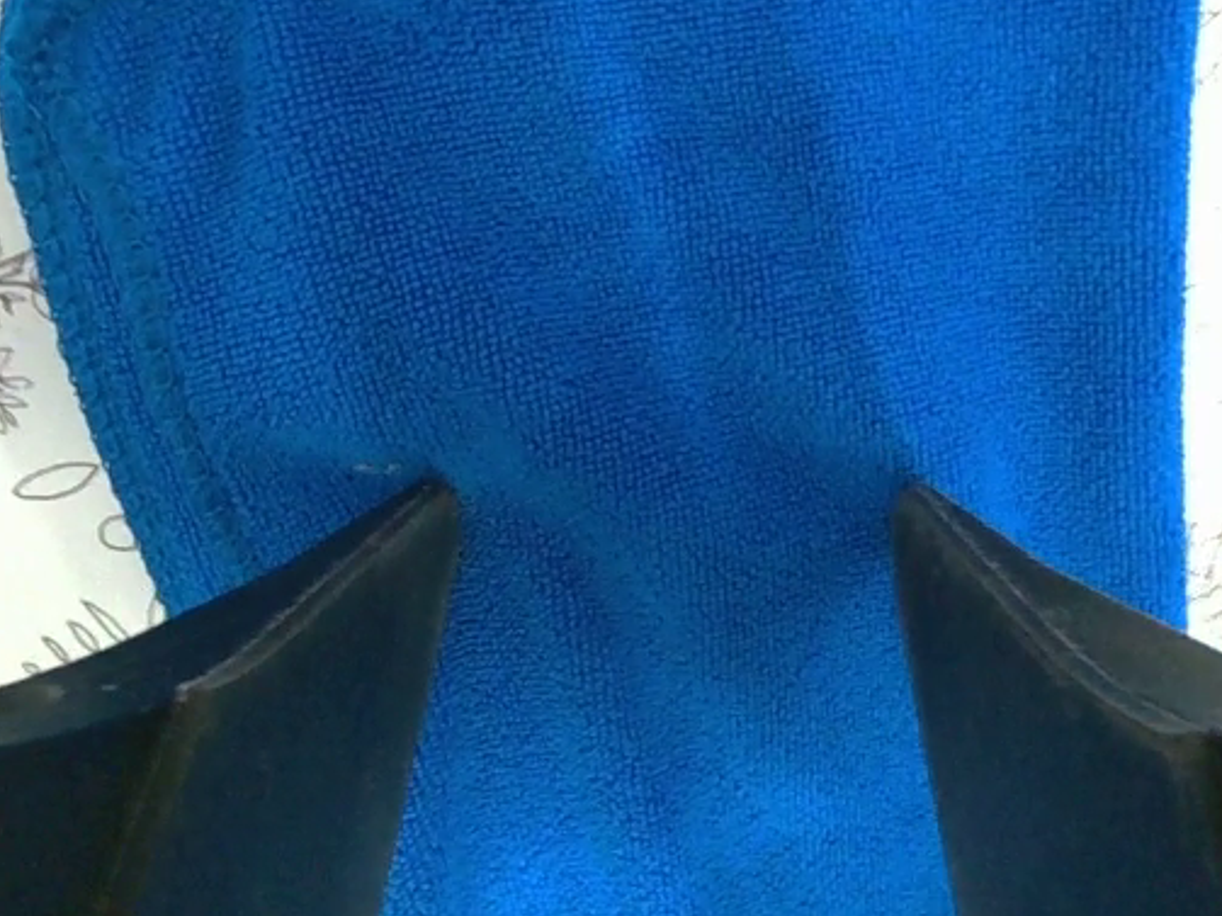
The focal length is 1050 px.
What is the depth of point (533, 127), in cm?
13.6
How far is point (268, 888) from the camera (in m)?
0.09
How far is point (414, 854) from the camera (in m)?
0.16
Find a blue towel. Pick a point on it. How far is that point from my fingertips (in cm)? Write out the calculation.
Where the fingertips would meet: pixel (671, 505), depth: about 14.9 cm
Blue towel: pixel (596, 144), depth: about 13.7 cm
Ahead = object depth - fingertip depth = 13.7 - 14.9 = -1.2 cm
Right of the fingertips: about -1.0 cm
Down from the fingertips: about -4.9 cm
Straight-line distance = sqrt(ahead^2 + right^2 + down^2) = sqrt((-1.2)^2 + (-1.0)^2 + (-4.9)^2) = 5.1 cm
